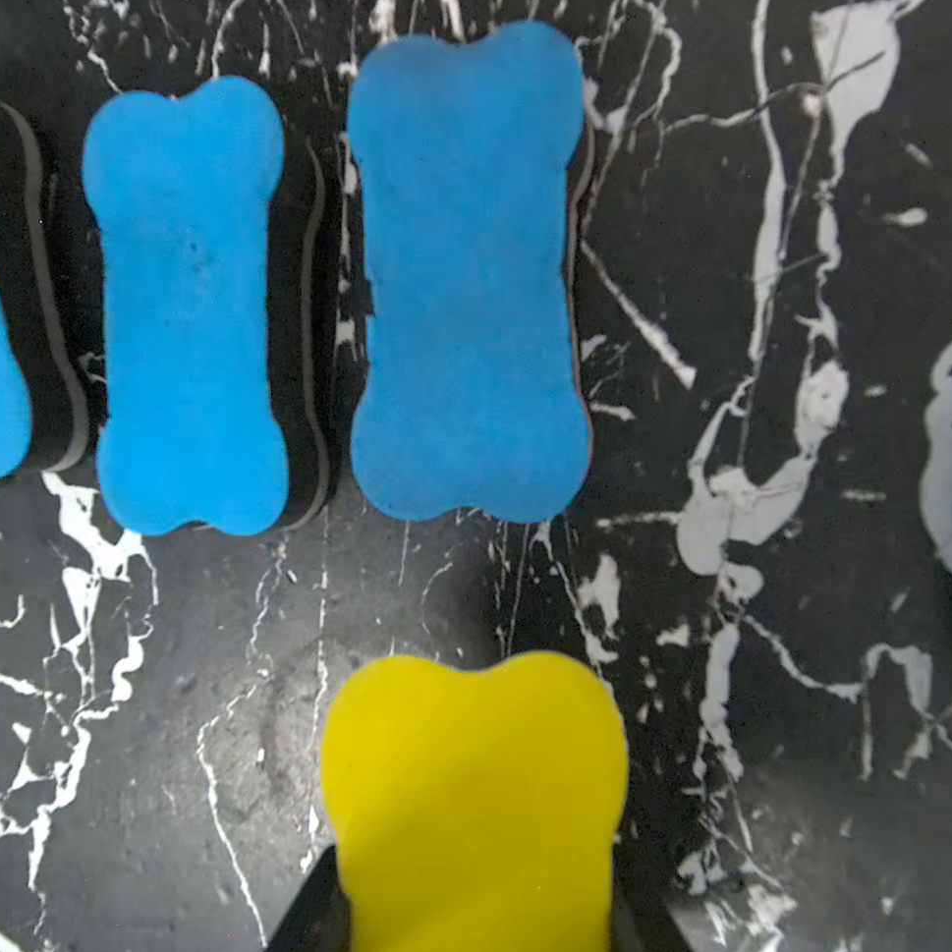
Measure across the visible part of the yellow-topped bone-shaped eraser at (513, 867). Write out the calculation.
Actual size ≈ 3.5 cm
Endpoints: (339, 867), (611, 867)
Size in pixels = 611 - 339 = 272 px
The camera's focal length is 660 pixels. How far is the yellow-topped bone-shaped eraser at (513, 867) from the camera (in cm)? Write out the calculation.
Depth = focal length · actual size / size in pixels = 660 · 3.5 / 272 = 8.5 cm
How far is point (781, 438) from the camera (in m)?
0.117
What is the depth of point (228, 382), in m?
0.113
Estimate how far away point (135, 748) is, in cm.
14.1
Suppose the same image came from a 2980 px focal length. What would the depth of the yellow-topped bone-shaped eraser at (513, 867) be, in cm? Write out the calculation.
Depth = focal length · actual size / size in pixels = 2980 · 3.5 / 272 = 38.3 cm
